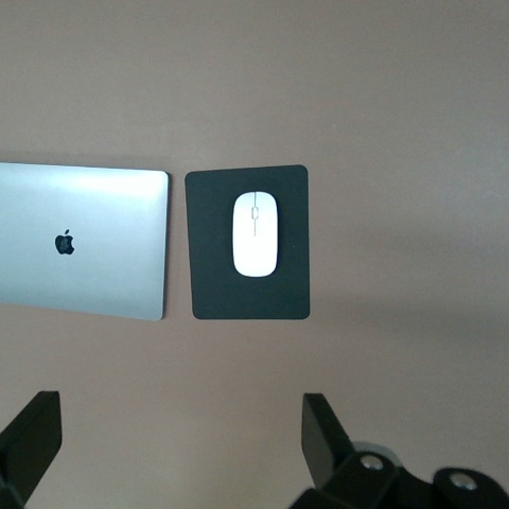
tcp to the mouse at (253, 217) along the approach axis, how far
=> Around 385 millimeters
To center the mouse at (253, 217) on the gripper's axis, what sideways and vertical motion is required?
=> Right by 71 millimeters, then up by 83 millimeters
